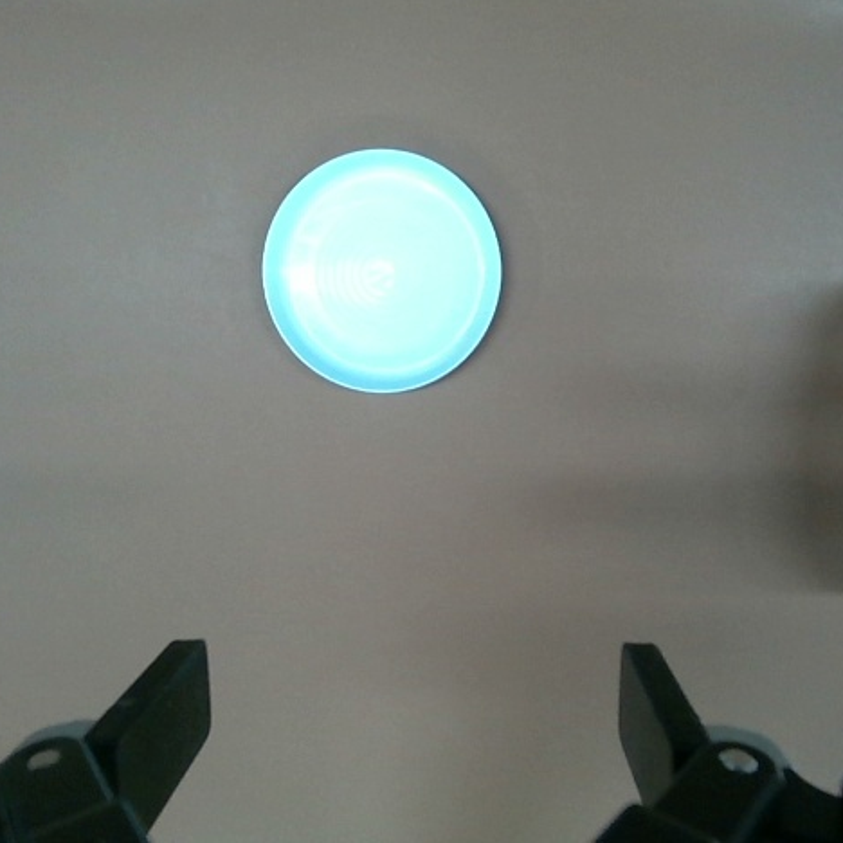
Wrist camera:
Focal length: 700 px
Operator: In 3D, how far are the fingertips from the blue plate at pixel (382, 249)?
Robot: 43.4cm
